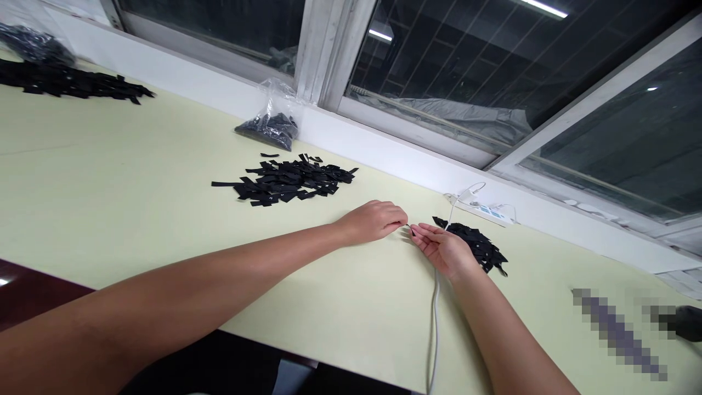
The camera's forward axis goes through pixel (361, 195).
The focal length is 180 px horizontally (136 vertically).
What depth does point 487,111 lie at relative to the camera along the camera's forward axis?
710 millimetres

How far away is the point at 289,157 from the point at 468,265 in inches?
21.00

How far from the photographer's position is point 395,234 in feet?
1.289

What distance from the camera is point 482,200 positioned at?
66.6 cm

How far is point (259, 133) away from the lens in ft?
1.655

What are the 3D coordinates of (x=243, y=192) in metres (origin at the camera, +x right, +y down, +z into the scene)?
(-0.229, -0.008, 0.342)

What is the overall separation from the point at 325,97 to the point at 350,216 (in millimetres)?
613

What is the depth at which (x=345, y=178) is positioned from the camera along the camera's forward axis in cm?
50.2

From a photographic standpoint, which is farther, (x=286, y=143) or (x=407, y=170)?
(x=407, y=170)

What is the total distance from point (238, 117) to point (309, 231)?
0.617 m

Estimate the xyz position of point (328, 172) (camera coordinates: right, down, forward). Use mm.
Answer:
(-89, -85, 490)

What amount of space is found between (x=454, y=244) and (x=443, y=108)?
77.0cm

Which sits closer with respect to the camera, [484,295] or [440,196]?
[484,295]

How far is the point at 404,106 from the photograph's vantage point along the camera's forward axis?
2.467ft

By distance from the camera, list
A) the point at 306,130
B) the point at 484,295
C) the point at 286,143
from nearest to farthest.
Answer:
the point at 484,295 → the point at 286,143 → the point at 306,130

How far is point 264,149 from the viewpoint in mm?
512

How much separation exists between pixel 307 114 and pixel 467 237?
0.668 meters

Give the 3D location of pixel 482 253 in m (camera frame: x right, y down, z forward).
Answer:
(0.288, 0.184, 0.417)

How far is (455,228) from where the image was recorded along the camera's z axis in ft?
1.505

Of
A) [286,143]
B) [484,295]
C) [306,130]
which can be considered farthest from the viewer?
[306,130]

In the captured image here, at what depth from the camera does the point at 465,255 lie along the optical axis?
11.45 inches

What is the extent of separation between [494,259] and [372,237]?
35.9 centimetres
